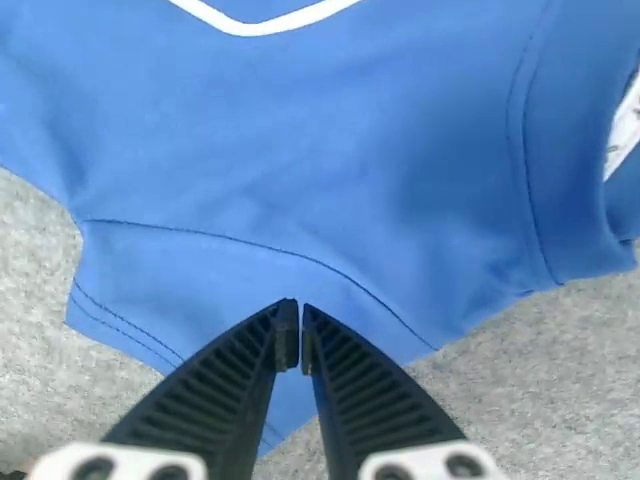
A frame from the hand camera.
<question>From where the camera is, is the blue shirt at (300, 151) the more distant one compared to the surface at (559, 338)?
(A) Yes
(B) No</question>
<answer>B</answer>
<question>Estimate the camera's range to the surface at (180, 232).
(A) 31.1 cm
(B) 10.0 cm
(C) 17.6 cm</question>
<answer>C</answer>
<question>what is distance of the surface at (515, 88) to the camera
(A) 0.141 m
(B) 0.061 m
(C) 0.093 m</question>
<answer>A</answer>
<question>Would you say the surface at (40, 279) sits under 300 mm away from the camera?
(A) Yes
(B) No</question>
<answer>A</answer>
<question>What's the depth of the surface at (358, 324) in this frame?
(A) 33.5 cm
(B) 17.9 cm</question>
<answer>B</answer>
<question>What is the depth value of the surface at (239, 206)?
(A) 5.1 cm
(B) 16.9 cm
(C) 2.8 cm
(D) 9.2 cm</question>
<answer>B</answer>
